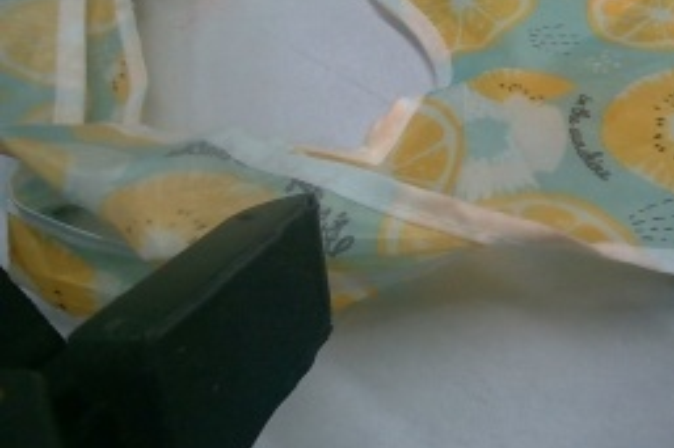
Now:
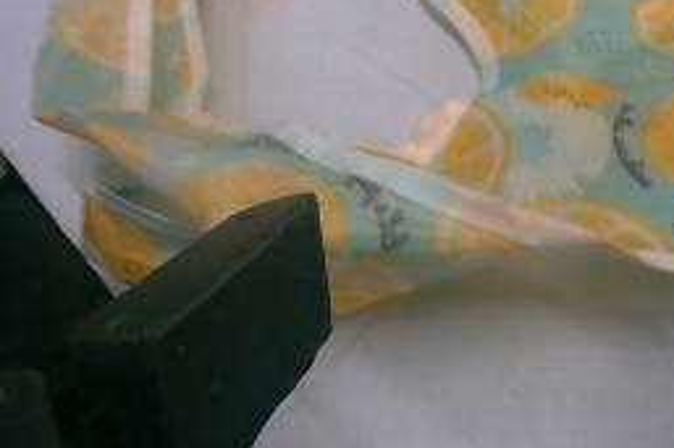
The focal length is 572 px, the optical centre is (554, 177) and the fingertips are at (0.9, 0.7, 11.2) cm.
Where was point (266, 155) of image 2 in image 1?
[200, 163]
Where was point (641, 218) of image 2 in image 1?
[599, 210]
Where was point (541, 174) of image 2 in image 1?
[496, 169]
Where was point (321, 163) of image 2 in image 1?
[260, 168]
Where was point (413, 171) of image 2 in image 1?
[361, 172]
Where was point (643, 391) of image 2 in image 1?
[610, 388]
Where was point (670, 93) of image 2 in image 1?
[626, 82]
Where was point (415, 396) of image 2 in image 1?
[375, 408]
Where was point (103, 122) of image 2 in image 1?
[24, 137]
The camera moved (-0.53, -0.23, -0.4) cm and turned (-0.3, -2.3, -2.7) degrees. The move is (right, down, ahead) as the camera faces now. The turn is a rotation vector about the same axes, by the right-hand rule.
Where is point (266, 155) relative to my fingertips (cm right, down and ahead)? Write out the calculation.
Match in image 1: (200, 163)
Lens distortion: small
With the camera's turn undone = (200, 163) rotated by (0.3, 2.3, 2.7) degrees = (232, 145)
Shift in x = 232 − 266 = -34 px
Pixels from centre = 232 − 554 = -322 px
Depth = (focal length × move right − pixels from centre × move ahead) ÷ shift = (572 × (-0.53) − (-322) × (-0.4)) ÷ (-34) = (-303.16 − 128.8) ÷ (-34) = -431.96 ÷ (-34) = 12.7 cm
Right of the camera = (x − centre x) × depth ÷ focal length = (266 − 554) × 12.7 ÷ 572 = -6.4 cm
Down from the camera = (y − centre y) × depth ÷ focal length = (155 − 177) × 12.7 ÷ 572 = -0.5 cm
From the fingertips = (right, down, depth) − fingertips = (-6.4, -0.5, 12.7) − (0.9, 0.7, 11.2) = (-7.3, -1.2, 1.5) cm
Between the fingers? no
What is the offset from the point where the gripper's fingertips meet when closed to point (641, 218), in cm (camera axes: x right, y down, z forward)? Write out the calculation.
Match in image 1: (599, 210)
Lens distortion: small
With the camera's turn undone = (599, 210) rotated by (0.3, 2.3, 2.7) degrees = (621, 210)
Shift in x = 621 − 641 = -20 px
Pixels from centre = 621 − 554 = 67 px
Depth = (focal length × move right − pixels from centre × move ahead) ÷ shift = (572 × (-0.53) − 67 × (-0.4)) ÷ (-20) = (-303.16 − (-26.8)) ÷ (-20) = -276.36 ÷ (-20) = 13.8 cm
Right of the camera = (x − centre x) × depth ÷ focal length = (641 − 554) × 13.8 ÷ 572 = 2.1 cm
Down from the camera = (y − centre y) × depth ÷ focal length = (218 − 177) × 13.8 ÷ 572 = 1.0 cm
From the fingertips = (right, down, depth) − fingertips = (2.1, 1.0, 13.8) − (0.9, 0.7, 11.2) = (1.2, 0.3, 2.6) cm
Between the fingers? no
